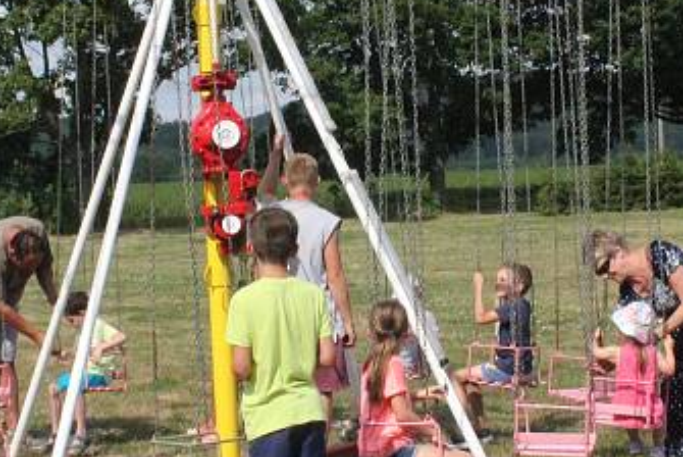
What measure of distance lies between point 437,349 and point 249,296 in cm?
225

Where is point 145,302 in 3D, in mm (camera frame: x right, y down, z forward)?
(-2418, 918, 19792)

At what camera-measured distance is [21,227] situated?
934 cm

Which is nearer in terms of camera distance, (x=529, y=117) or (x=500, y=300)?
(x=500, y=300)

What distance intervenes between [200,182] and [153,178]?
5.42ft

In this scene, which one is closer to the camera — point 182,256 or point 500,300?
point 500,300

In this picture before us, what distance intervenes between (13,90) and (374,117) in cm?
946

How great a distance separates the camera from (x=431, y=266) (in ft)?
79.8

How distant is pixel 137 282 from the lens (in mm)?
22798

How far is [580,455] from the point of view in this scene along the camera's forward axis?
7360 mm

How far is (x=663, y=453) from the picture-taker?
838cm

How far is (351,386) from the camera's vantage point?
343 inches

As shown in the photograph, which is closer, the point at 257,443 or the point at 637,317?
the point at 257,443

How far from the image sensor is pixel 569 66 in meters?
41.2

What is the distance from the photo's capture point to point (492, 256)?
25525mm

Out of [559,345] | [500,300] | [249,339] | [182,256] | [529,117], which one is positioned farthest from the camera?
[529,117]

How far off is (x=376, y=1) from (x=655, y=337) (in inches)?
1200

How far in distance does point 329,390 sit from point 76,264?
154 centimetres

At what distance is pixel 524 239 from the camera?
2900 centimetres

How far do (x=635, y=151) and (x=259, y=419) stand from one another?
43.1 metres

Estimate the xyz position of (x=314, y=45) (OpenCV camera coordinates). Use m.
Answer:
(-0.68, -4.64, 40.61)

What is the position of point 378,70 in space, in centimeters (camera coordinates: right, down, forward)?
(99, -426, 4308)

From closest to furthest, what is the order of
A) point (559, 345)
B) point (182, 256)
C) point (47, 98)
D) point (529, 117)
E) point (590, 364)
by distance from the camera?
point (590, 364) < point (559, 345) < point (182, 256) < point (47, 98) < point (529, 117)
